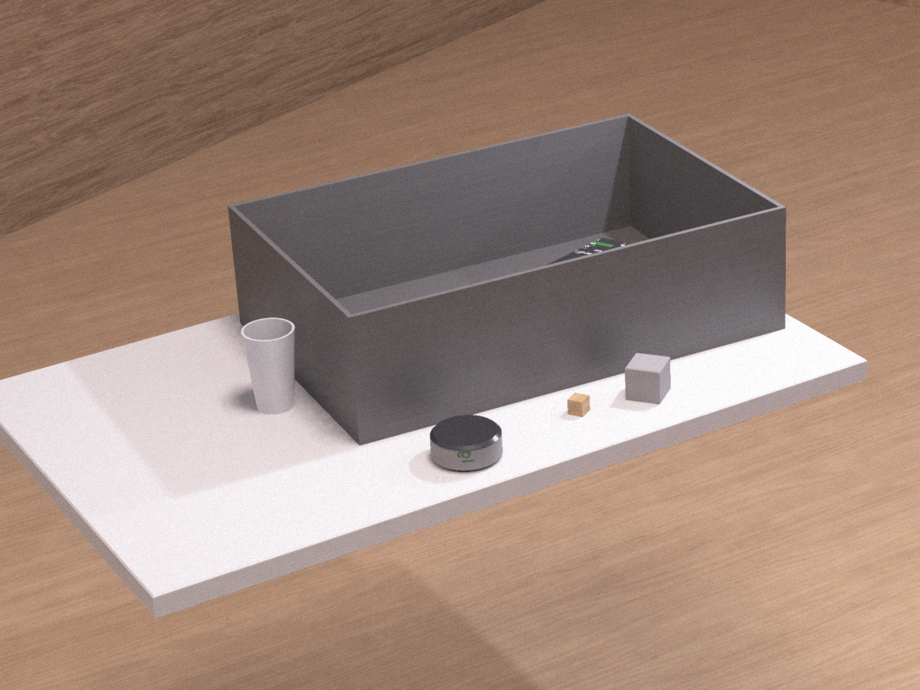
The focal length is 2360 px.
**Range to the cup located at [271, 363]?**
Estimated at 2.87 m.

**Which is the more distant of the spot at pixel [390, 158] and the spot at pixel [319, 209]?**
That's the spot at pixel [390, 158].

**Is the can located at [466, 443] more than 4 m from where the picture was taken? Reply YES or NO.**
NO

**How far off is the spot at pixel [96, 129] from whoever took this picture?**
The spot at pixel [96, 129] sits about 5.73 m away.

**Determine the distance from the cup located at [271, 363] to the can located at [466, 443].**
I'd say 0.29 m.

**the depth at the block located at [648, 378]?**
2.86 m, roughly.

